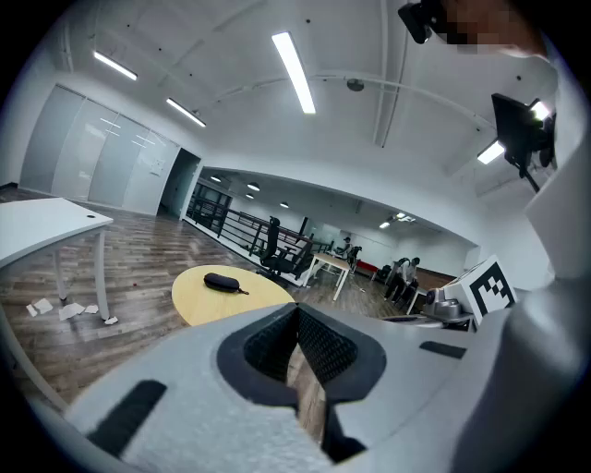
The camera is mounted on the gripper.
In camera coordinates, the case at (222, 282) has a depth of 0.6 m.
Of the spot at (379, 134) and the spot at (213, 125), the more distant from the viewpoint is the spot at (213, 125).
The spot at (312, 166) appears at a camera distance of 2.9 m.
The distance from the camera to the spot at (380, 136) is 2.2 m.
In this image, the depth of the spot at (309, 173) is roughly 2.9 m.
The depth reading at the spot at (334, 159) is 2.7 m.
